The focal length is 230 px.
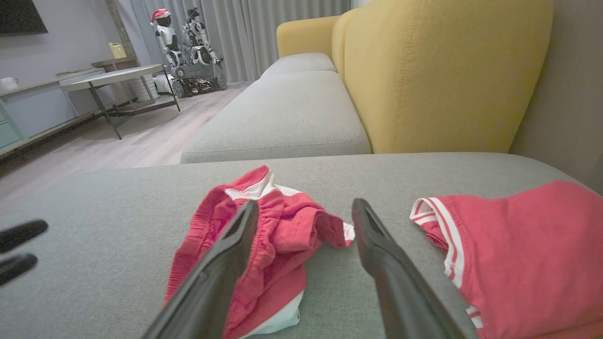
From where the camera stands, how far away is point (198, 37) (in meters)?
3.015

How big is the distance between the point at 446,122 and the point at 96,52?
383.2cm

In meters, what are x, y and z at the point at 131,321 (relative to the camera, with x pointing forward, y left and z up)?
(0.220, 0.167, -0.130)

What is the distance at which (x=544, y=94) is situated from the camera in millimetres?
454

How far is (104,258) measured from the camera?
28.6 cm

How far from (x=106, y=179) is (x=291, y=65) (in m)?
1.751

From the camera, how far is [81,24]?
97.15 inches

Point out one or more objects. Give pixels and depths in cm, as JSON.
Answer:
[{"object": "garment", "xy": [283, 235], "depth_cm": 19.3}, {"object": "yellow backrest", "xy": [447, 71], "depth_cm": 45.2}, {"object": "low table", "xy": [117, 75], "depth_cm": 176.8}]

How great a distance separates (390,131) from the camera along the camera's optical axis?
56.6 centimetres

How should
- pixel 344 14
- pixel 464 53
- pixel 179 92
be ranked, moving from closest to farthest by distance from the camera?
1. pixel 464 53
2. pixel 344 14
3. pixel 179 92

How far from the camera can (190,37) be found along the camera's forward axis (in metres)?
3.034

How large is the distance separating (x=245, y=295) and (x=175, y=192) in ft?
0.918

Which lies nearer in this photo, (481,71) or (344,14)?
(481,71)

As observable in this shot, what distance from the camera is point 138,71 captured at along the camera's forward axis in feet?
6.156

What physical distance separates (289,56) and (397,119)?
2348 millimetres

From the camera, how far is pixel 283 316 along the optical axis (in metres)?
0.202

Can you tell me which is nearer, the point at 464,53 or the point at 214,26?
the point at 464,53

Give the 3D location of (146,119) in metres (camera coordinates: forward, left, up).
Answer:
(2.354, 1.602, 0.713)
